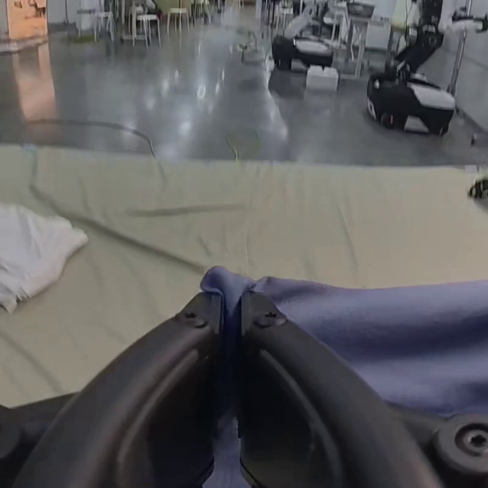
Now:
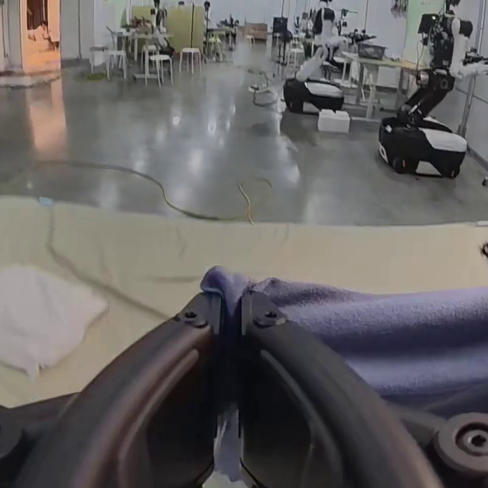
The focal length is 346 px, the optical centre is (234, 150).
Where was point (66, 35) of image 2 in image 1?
[52, 0]
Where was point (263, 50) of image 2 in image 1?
[253, 12]
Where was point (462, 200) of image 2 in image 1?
[450, 157]
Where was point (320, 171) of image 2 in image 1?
[309, 126]
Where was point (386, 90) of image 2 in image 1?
[376, 52]
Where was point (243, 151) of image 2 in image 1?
[231, 106]
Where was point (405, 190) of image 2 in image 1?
[393, 145]
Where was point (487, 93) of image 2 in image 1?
[476, 54]
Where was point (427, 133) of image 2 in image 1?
[415, 89]
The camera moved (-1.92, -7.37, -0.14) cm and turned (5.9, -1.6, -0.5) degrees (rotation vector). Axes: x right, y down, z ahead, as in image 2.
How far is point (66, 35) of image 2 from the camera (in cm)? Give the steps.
Match in image 1: (52, 0)
Lens distortion: too large to triangulate
Depth ≈ 604.0 cm
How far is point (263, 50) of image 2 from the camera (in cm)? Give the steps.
Match in image 1: (253, 12)
Lens distortion: too large to triangulate
Depth ≈ 631.1 cm
